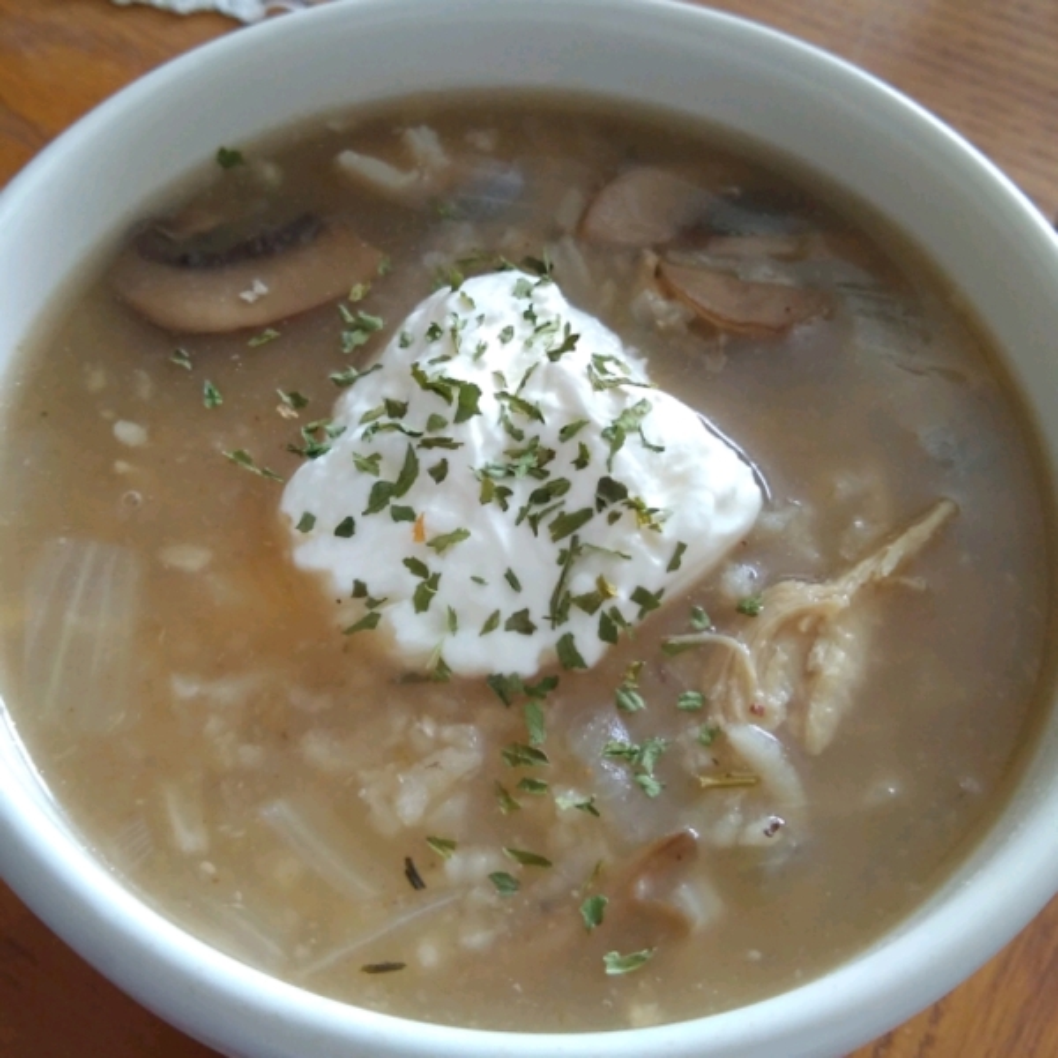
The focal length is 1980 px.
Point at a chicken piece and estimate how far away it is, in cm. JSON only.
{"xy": [810, 644], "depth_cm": 24.3}
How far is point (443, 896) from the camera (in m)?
0.228
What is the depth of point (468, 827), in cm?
23.3
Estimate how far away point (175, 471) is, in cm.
25.4
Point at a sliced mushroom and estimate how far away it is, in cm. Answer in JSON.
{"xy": [244, 274], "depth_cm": 27.0}
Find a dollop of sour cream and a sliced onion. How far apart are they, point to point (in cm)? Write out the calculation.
Dollop of sour cream: at (512, 487), depth ≈ 24.4 cm
Sliced onion: at (81, 633), depth ≈ 24.2 cm
Difference across the image ≈ 5.6 cm
Depth difference = 24.4 - 24.2 = 0.2 cm
Distance = √(difference across the image² + depth difference²) = √(5.6² + 0.2²) = 5.6 cm
